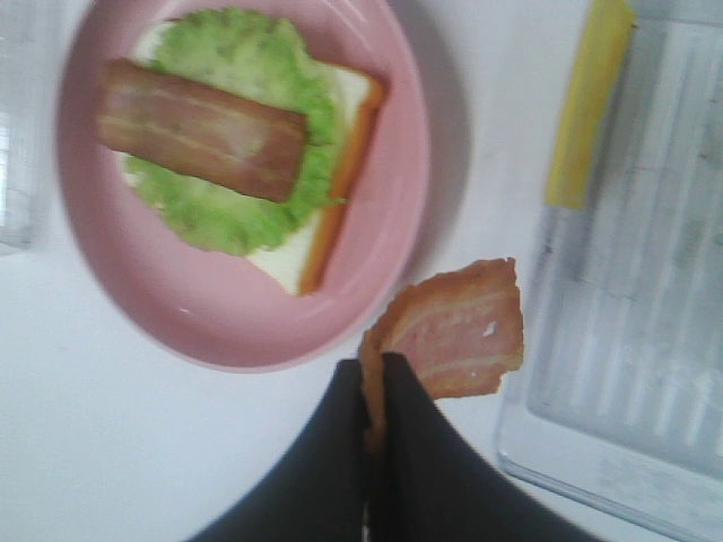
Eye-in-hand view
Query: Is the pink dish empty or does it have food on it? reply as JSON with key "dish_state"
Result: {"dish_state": "has food on it"}
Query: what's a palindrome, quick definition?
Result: A palindrome is a word or phrase that reads the same forwards and backwards, like "level".
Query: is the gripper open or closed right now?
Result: closed on a bacon slice
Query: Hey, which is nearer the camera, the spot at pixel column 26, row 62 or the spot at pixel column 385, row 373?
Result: Between the spot at pixel column 26, row 62 and the spot at pixel column 385, row 373, the one that comes first in depth is the spot at pixel column 385, row 373.
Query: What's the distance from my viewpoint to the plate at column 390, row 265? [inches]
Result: From where the picture was taken, the plate at column 390, row 265 is about 9.5 in away.
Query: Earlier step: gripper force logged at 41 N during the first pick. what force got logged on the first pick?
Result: 41 N
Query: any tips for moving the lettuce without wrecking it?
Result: Pinch it lightly near an edge and lift slowly so the leaf doesn't tear.
